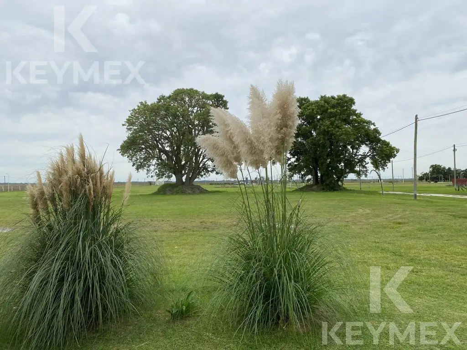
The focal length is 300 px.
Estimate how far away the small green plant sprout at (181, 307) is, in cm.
270.9
